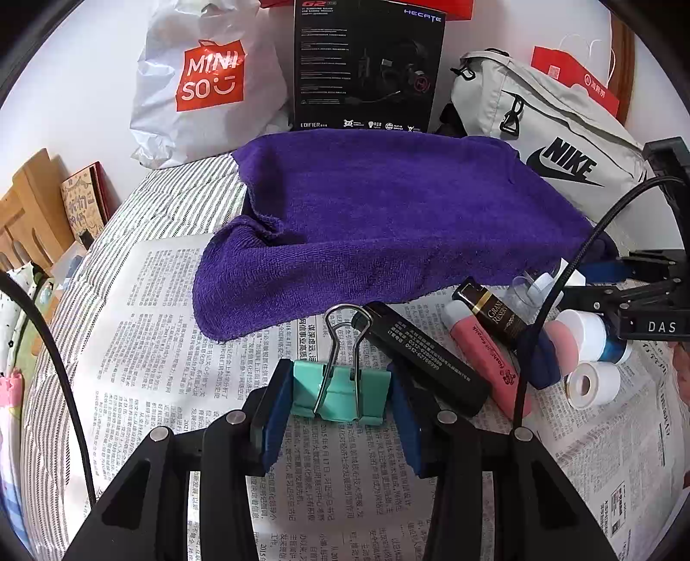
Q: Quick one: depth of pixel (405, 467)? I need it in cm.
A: Roughly 9.5 centimetres
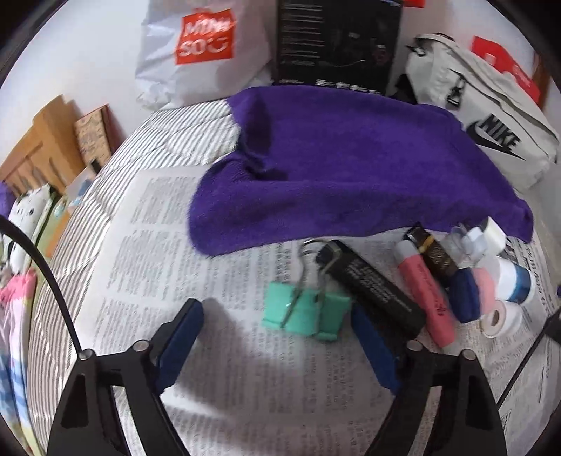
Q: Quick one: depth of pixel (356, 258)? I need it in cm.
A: Roughly 12.3 centimetres
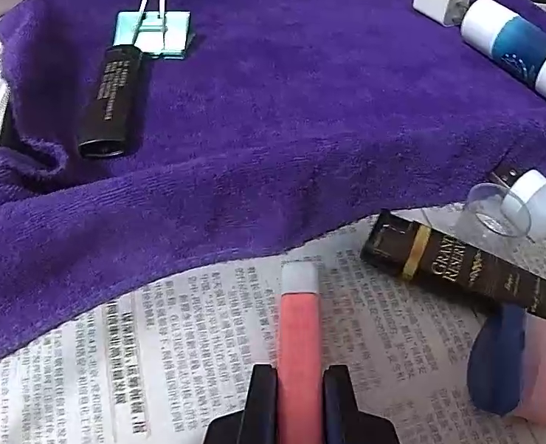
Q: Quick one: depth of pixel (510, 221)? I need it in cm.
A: Roughly 16.7 centimetres
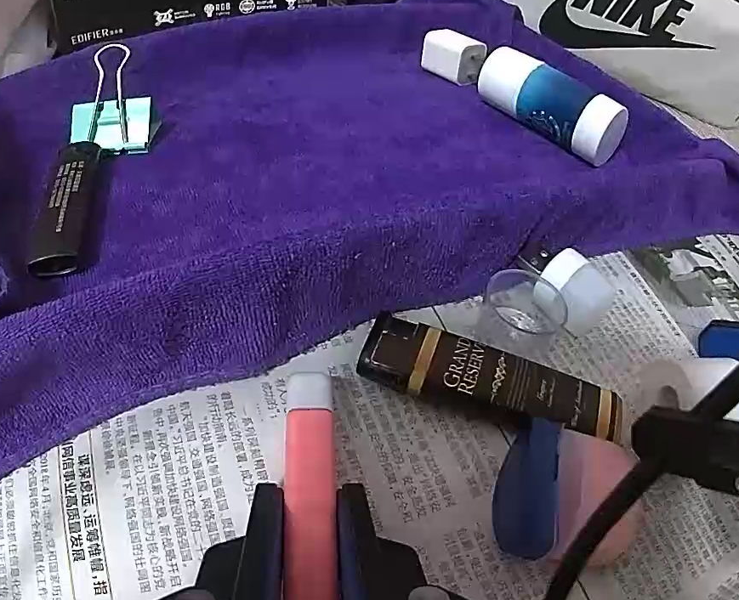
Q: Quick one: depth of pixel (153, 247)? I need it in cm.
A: Roughly 17.4 centimetres
